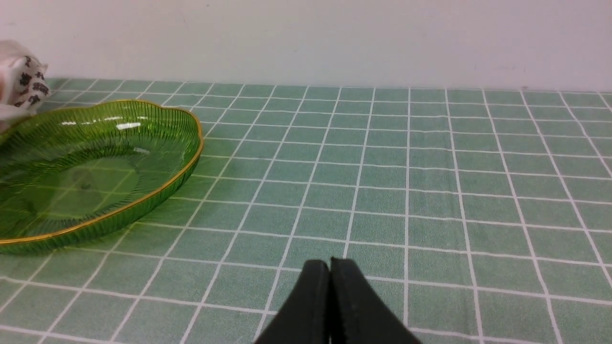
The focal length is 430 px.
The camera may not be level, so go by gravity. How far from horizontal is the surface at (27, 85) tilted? 88°
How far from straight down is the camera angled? 56°
